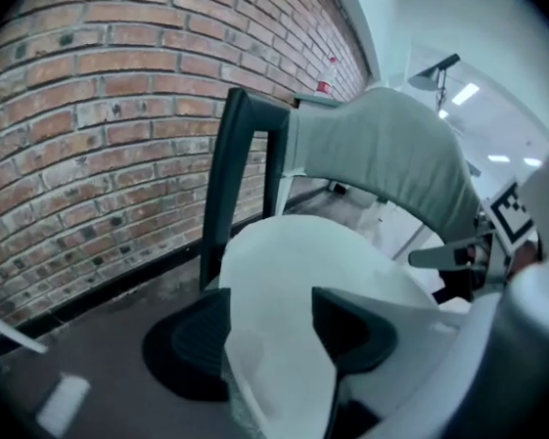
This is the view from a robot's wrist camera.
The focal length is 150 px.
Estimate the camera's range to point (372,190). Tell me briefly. Roughly 31.9 cm.
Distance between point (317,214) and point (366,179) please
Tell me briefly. Just about 93.3 cm.
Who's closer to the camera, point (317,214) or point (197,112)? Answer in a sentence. It's point (197,112).
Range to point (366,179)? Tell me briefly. Roughly 30.9 cm from the viewpoint.
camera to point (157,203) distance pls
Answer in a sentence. It's about 38.4 cm away.
